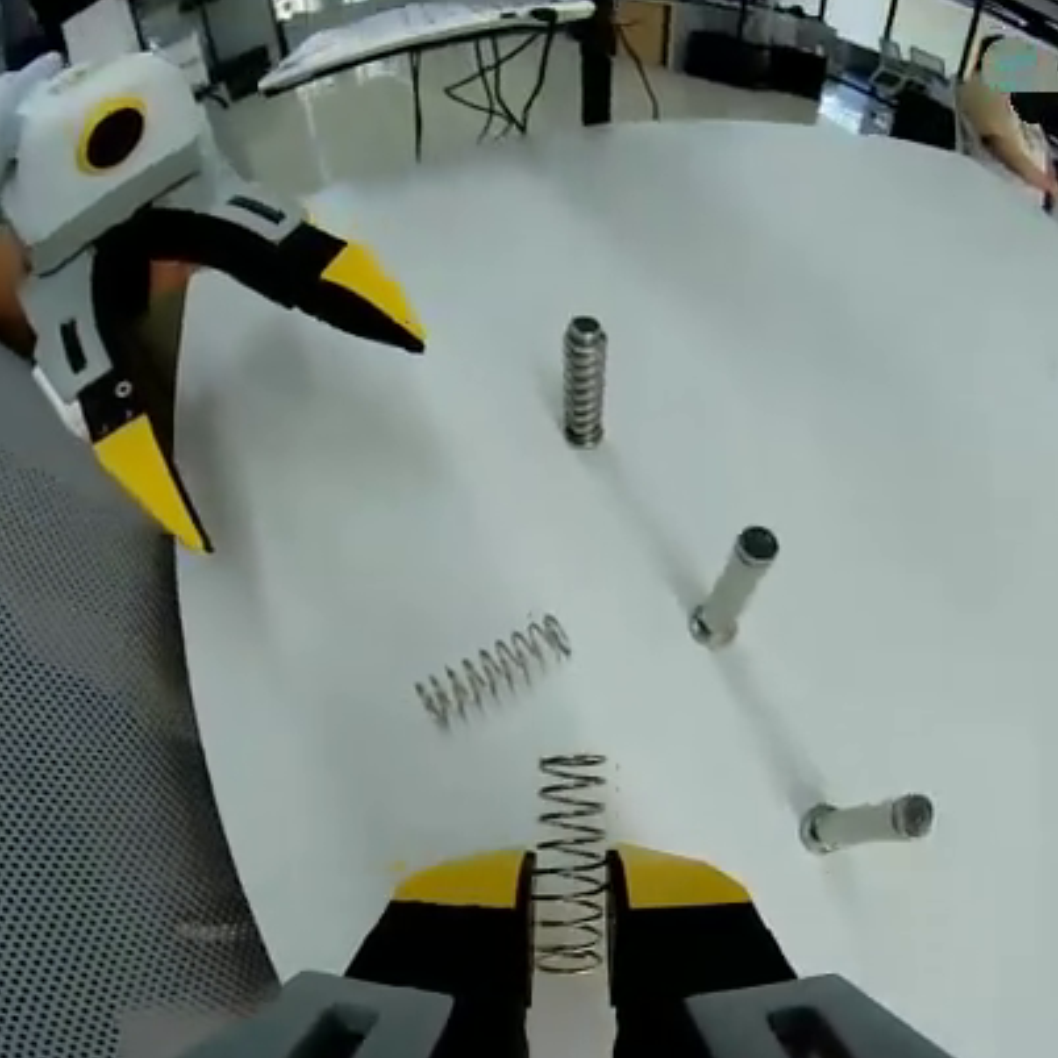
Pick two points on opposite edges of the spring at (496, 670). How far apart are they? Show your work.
True span ≈ 5.3 cm
Opposite edges: (427, 708), (564, 634)
Apparent span = √((564 - 427)² + (708 - 634)²) = 156 px
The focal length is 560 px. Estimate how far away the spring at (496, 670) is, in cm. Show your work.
Depth = focal length · true span / apparent span = 560 · 5.3 / 156 = 19.0 cm
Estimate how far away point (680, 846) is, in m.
0.161
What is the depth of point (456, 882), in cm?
9.1
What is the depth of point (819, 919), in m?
0.148
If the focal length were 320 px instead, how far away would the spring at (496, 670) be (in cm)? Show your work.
Depth = focal length · true span / apparent span = 320 · 5.3 / 156 = 10.9 cm
